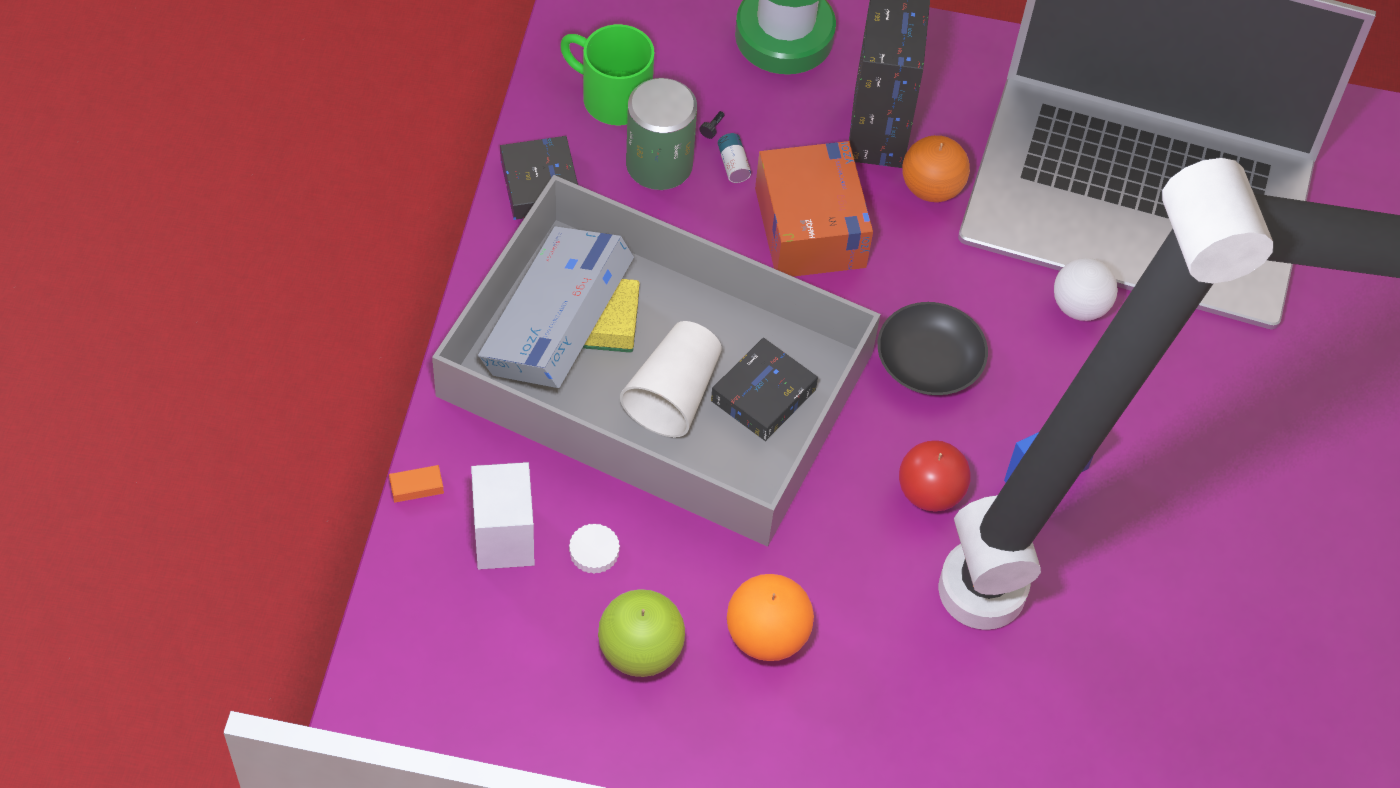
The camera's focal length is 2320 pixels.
Distance of the cap located at (594, 548) from the lens?
Answer:
approximately 2.30 metres
If I'm looking through this camera, how far away is the box located at (503, 515)?
Answer:
approximately 2.23 metres
Checking: how far is the box located at (503, 515) from point (1210, 12)?
Answer:
approximately 0.94 metres
